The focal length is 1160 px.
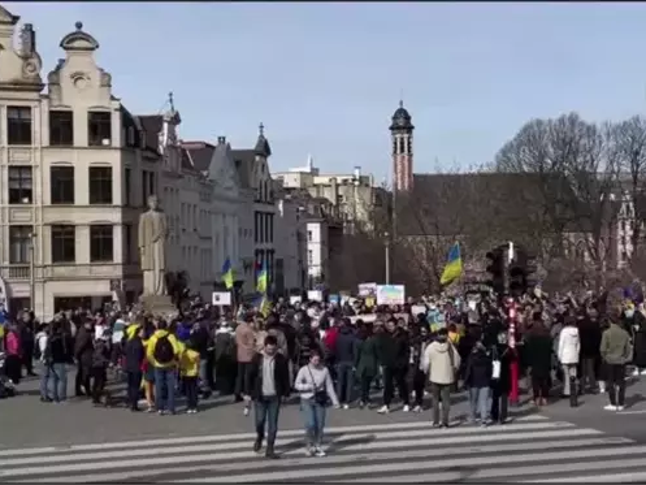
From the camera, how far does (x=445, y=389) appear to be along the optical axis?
19.8 metres

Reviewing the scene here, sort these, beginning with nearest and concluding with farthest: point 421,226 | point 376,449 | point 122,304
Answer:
point 376,449
point 122,304
point 421,226

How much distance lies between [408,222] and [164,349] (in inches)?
2292

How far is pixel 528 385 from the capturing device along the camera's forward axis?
25.3 meters

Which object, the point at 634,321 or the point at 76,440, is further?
the point at 634,321

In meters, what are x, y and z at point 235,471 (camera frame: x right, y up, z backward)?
(-1.18, -3.10, -15.78)

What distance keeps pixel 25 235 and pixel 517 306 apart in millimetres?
38134

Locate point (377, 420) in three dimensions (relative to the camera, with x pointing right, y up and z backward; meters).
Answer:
(0.99, -3.22, -20.95)

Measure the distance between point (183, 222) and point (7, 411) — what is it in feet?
178

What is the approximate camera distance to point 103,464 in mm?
16706

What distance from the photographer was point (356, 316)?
29941mm

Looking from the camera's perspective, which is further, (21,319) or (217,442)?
(21,319)

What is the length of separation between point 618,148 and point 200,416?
59.6m

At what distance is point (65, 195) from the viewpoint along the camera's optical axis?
59.9 m

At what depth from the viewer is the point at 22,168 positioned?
193 feet

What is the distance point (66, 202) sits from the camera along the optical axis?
59.9 metres

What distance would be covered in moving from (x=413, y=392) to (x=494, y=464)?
7525mm

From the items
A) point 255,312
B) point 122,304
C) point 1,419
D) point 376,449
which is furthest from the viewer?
point 122,304

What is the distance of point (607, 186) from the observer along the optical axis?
76.6 metres

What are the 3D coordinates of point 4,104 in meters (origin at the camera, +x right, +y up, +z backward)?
(-15.76, 6.82, -57.83)

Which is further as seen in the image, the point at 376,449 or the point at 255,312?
the point at 255,312

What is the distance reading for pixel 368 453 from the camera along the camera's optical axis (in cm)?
1732

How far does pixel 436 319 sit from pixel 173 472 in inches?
589
